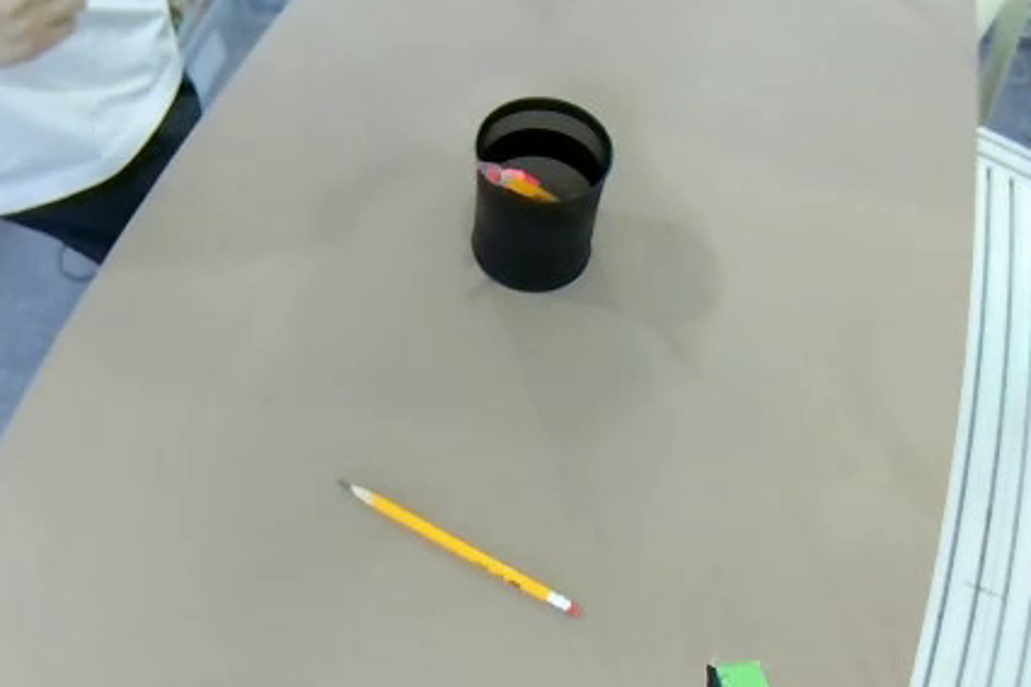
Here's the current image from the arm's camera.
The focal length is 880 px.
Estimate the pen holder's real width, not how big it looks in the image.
7.2 cm

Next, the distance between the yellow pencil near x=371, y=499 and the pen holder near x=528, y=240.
18.4 cm

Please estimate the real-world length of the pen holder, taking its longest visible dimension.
12.5 cm

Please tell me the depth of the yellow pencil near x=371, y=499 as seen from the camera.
52.1 cm

